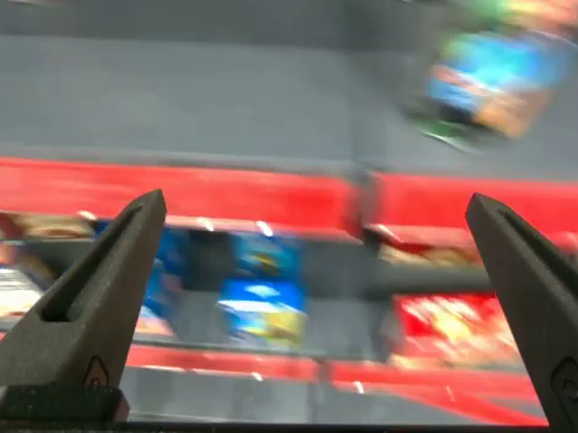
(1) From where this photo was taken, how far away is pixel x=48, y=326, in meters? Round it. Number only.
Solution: 0.07
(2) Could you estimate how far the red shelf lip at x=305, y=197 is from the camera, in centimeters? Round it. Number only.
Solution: 28
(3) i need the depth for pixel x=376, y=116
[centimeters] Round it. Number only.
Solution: 30
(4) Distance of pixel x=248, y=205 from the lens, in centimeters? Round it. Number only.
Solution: 28
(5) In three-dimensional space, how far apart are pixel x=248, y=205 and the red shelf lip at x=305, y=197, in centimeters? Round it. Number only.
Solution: 4
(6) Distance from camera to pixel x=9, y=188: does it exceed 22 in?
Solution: no
